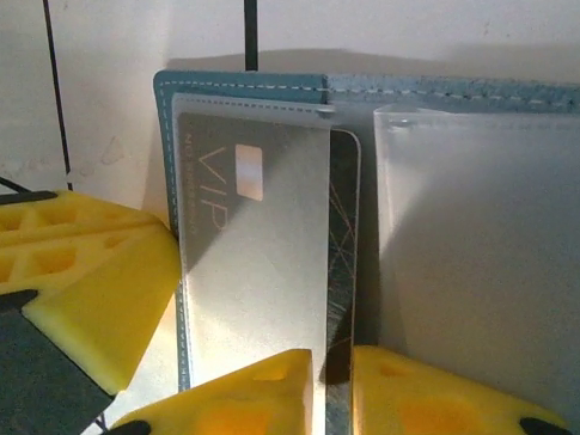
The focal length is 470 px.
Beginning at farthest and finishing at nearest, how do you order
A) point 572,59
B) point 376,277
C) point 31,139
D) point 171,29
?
point 31,139 > point 171,29 > point 376,277 > point 572,59

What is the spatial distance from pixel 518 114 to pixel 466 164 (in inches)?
0.41

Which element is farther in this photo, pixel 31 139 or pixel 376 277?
pixel 31 139

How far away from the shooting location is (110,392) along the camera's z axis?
4.60 inches

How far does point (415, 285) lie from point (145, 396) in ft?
0.45

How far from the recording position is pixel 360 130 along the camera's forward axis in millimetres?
82

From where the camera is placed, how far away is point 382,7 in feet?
0.26

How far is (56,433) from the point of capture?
0.384 feet

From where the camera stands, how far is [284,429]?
0.06 metres

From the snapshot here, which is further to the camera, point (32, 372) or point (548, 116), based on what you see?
point (32, 372)

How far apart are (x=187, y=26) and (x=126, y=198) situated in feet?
0.21

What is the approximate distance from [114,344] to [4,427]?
0.093ft

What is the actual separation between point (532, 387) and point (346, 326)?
3.4cm

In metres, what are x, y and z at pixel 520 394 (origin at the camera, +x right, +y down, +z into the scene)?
(0.036, 0.028, 0.073)

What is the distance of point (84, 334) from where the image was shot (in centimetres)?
10.7

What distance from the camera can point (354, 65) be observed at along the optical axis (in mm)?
84

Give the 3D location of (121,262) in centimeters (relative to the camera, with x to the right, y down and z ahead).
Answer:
(-4.0, 1.1, 11.6)

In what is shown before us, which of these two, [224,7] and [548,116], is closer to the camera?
[548,116]

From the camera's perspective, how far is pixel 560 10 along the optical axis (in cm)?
6.0

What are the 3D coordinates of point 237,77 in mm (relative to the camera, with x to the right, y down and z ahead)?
(-11, -30, 102)

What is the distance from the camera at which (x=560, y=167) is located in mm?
62

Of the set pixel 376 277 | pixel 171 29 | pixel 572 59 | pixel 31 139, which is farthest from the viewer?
pixel 31 139
